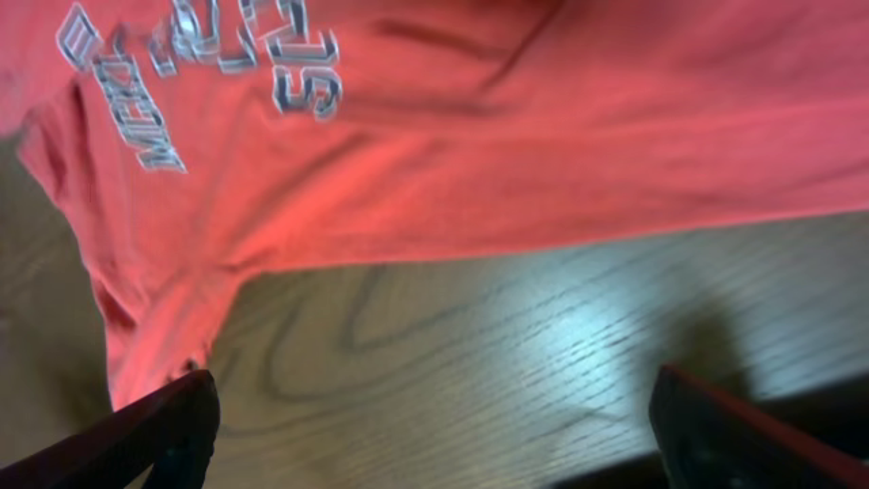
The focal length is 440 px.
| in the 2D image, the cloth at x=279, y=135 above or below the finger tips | above |
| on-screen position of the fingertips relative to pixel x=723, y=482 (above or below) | above |
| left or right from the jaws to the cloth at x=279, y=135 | left |
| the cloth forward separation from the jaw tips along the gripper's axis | 22.0 centimeters |
